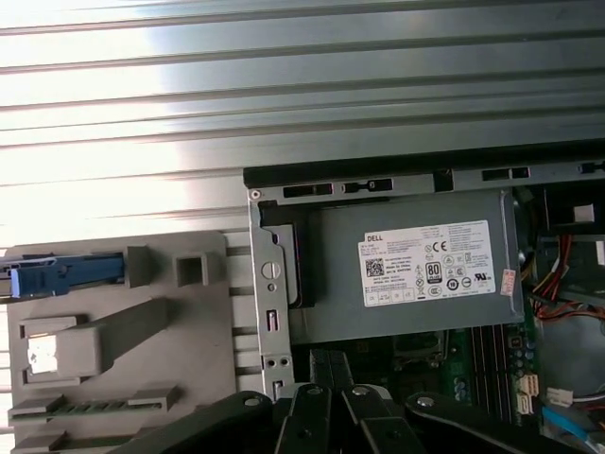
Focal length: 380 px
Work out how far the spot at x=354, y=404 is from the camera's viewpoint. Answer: Estimated at 0.107m.
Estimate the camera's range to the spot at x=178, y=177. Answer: Roughly 0.374m from the viewpoint.
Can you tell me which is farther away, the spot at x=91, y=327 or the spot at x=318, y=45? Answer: I think the spot at x=318, y=45.
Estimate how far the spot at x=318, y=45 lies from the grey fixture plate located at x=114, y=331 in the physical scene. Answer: I get 0.320m.
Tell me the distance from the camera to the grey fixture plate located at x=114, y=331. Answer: About 0.253m from the camera.
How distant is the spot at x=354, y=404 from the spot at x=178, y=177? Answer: That's roughly 0.318m.
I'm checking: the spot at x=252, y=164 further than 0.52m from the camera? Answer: nope
